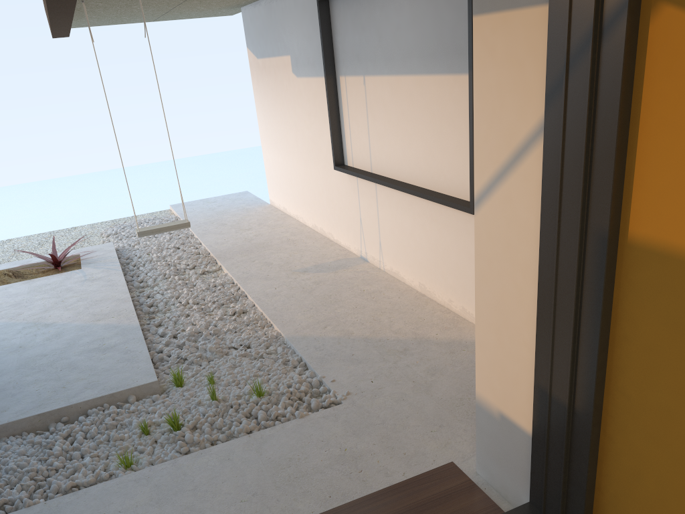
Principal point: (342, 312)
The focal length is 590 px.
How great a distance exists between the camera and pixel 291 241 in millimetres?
5761

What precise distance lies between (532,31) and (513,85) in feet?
0.50

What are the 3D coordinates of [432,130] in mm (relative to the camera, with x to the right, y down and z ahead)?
(545, -1102, 3578)

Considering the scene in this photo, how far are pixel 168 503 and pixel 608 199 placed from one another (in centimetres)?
202

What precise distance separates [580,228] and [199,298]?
363 centimetres

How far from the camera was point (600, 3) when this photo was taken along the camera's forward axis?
1.32 m

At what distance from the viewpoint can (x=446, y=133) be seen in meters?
3.45

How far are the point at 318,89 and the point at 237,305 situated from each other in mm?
2034

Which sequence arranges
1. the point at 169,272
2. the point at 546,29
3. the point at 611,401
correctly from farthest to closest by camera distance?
the point at 169,272 → the point at 611,401 → the point at 546,29

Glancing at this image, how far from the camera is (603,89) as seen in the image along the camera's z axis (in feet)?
4.48

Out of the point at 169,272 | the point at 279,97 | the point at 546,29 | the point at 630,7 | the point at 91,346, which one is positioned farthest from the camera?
the point at 279,97

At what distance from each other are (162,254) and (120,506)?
150 inches

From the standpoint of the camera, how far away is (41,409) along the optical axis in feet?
10.4

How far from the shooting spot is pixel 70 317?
4343 mm

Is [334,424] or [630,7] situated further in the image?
[334,424]

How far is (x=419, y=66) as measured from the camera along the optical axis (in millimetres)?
3532

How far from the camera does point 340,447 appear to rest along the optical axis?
8.86ft

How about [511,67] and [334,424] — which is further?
[334,424]

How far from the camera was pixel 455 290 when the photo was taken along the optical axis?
3825 millimetres

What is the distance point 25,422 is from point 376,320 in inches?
83.8

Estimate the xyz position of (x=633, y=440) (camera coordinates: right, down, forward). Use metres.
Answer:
(0.79, 0.35, 1.60)

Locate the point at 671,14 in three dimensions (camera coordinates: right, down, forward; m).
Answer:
(0.68, -0.61, 1.21)
